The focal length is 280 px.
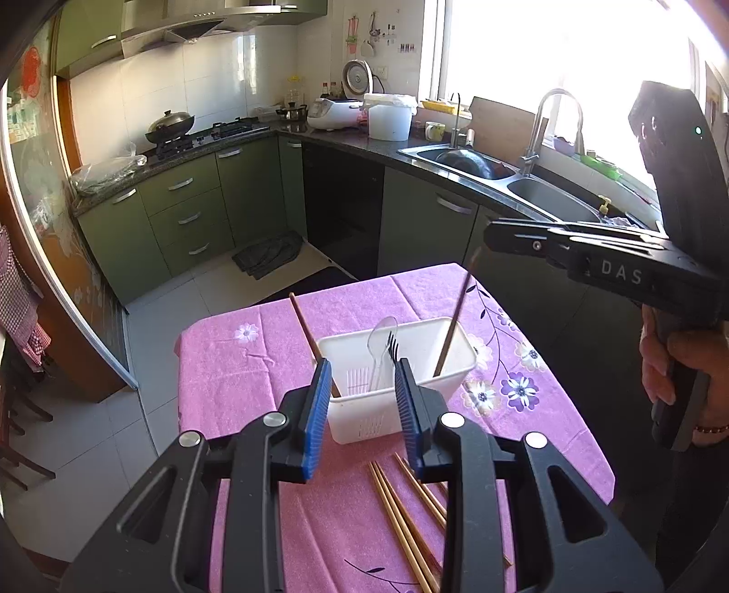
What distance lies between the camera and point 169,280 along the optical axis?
58.13 inches

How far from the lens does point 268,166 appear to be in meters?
1.514

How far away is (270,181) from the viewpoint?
5.224ft

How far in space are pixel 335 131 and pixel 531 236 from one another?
142.8cm

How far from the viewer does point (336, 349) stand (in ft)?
0.847

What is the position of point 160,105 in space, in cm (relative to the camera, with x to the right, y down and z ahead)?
(-132.2, -126.5, 113.8)

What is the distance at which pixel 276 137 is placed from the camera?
1.422m

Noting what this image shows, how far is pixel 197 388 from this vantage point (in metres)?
0.362

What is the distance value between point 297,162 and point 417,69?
2.827ft

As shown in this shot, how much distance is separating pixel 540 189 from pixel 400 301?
87.2cm

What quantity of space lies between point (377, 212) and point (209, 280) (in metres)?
1.152

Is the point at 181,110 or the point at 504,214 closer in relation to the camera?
the point at 504,214

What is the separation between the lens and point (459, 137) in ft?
3.516

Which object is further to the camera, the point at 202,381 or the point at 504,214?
the point at 504,214

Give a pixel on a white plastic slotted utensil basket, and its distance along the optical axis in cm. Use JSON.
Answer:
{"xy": [363, 419], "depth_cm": 25.7}

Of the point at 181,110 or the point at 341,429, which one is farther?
the point at 181,110

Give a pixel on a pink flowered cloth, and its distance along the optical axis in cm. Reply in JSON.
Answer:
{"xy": [228, 365], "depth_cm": 39.8}

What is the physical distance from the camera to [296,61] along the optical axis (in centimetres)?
155.1

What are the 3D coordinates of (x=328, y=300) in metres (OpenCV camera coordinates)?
(-0.060, 0.004, 0.506)

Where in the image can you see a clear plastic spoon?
(381, 335)
